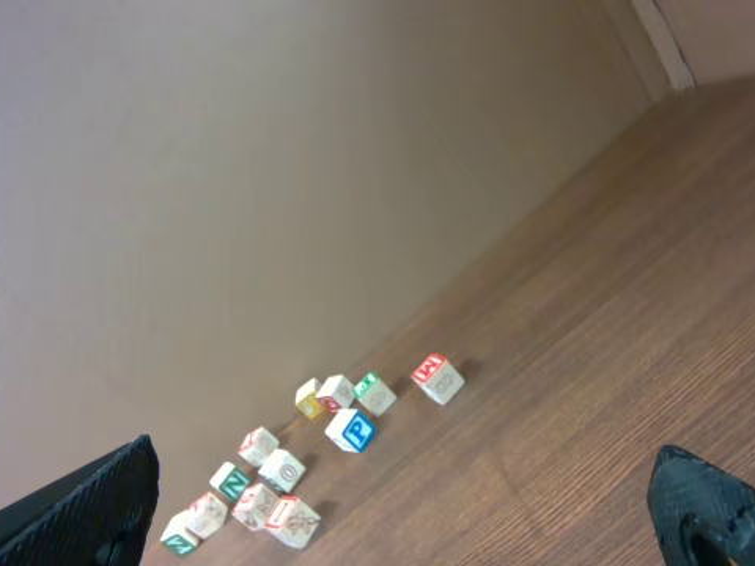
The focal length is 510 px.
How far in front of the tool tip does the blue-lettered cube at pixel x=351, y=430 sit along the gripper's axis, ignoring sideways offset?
approximately 314 mm

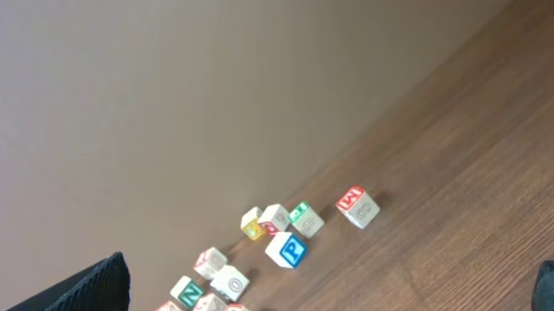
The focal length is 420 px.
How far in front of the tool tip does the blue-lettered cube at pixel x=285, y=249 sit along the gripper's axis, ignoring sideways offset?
approximately 313 mm

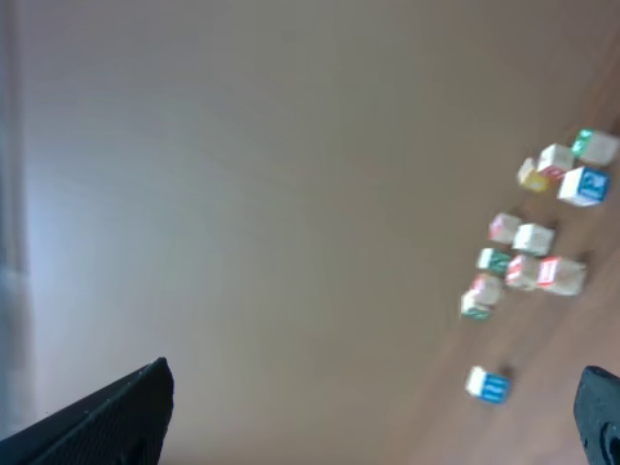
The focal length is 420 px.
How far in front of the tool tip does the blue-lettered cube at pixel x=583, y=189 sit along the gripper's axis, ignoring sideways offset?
approximately 333 mm

